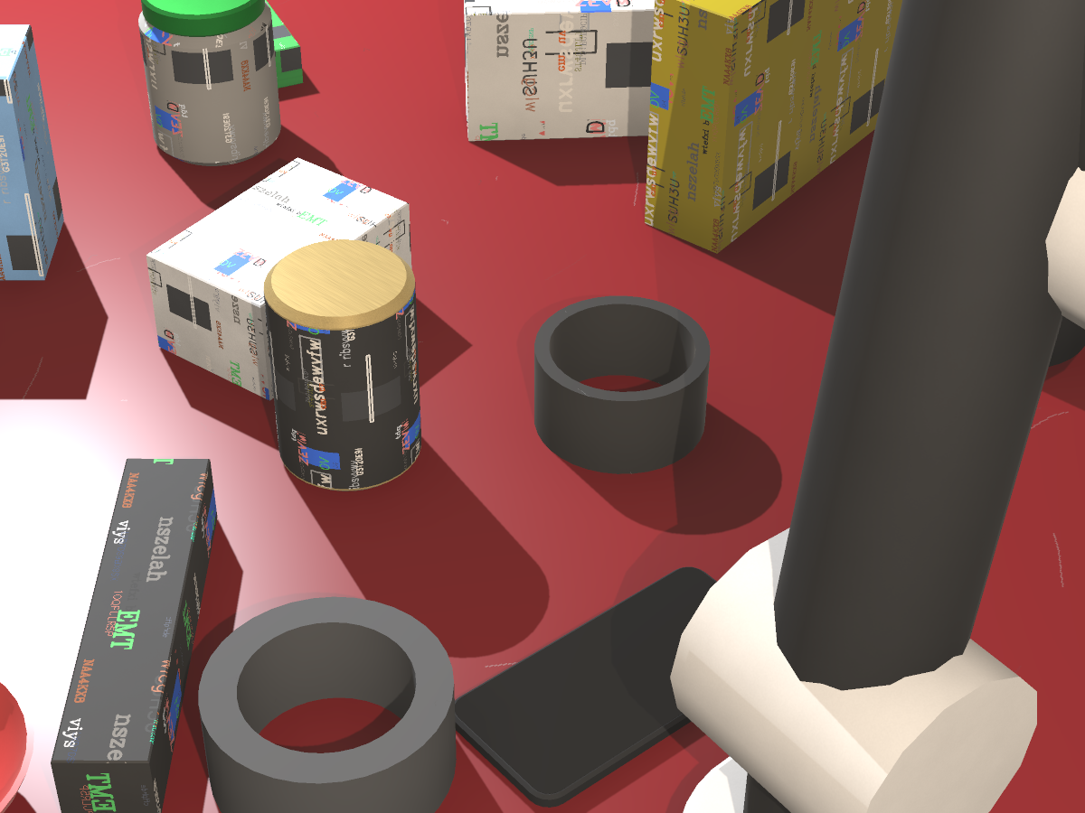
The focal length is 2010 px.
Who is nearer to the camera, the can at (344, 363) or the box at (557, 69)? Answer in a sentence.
Comparing how far the can at (344, 363) and the box at (557, 69) are from the camera, the nearer is the can.
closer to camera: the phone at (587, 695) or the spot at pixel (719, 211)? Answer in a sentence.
When the phone at (587, 695) and the spot at pixel (719, 211) are compared by distance to the camera, the closer is the phone at (587, 695).
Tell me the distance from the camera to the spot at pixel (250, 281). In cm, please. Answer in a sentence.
The z-distance from the camera to the spot at pixel (250, 281) is 106.1cm.
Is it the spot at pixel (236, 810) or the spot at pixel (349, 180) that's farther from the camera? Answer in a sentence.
Of the spot at pixel (236, 810) and the spot at pixel (349, 180), the one sitting further away is the spot at pixel (349, 180).
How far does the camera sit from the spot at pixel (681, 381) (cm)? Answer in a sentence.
The spot at pixel (681, 381) appears at a camera distance of 102.1cm.
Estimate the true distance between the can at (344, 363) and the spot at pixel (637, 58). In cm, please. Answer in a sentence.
From the can at (344, 363) to the spot at pixel (637, 58) it is 38.7cm.
